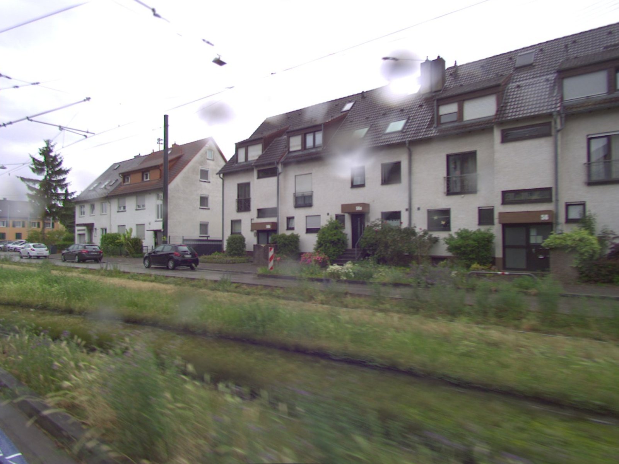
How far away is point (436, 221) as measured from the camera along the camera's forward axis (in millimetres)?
22998

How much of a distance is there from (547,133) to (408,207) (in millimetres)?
7031

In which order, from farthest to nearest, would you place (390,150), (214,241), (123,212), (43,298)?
(123,212)
(214,241)
(390,150)
(43,298)

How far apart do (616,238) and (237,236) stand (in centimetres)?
2106

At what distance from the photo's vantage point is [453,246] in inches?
726

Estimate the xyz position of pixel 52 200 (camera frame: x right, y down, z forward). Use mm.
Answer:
(-35037, -4222, 50677)

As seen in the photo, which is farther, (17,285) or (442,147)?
(442,147)

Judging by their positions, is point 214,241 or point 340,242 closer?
point 340,242

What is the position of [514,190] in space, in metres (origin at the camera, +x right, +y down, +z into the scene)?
(9.28, -1.84, 18.06)

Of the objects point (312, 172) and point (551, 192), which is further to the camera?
point (312, 172)

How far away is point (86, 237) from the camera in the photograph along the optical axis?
45249 millimetres

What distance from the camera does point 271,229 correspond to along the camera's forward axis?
26145 mm

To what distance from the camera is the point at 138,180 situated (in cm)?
3939

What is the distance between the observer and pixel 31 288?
958 cm

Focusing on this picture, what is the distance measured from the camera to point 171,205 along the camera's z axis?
1399 inches

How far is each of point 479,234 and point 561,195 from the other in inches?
140

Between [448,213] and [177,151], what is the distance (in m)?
31.0

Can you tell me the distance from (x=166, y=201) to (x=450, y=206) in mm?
20810

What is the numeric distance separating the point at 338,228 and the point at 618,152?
13055 mm

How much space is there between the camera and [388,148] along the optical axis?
2229 cm

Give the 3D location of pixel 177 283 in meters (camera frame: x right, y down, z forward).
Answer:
(-4.62, 1.74, 13.25)

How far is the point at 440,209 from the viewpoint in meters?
20.6

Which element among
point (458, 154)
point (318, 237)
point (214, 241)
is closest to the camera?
point (458, 154)
